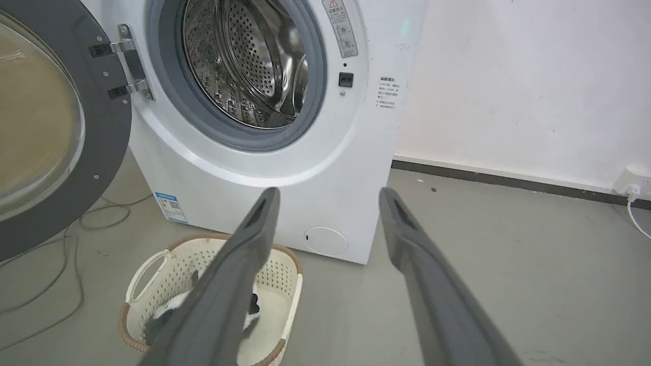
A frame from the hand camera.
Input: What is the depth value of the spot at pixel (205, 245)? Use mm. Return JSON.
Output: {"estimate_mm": 573}
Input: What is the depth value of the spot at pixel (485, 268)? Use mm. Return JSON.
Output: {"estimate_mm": 690}
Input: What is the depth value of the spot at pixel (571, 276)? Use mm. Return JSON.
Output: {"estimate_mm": 669}
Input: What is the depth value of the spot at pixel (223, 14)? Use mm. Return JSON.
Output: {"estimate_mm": 759}
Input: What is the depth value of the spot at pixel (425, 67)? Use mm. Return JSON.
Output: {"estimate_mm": 810}
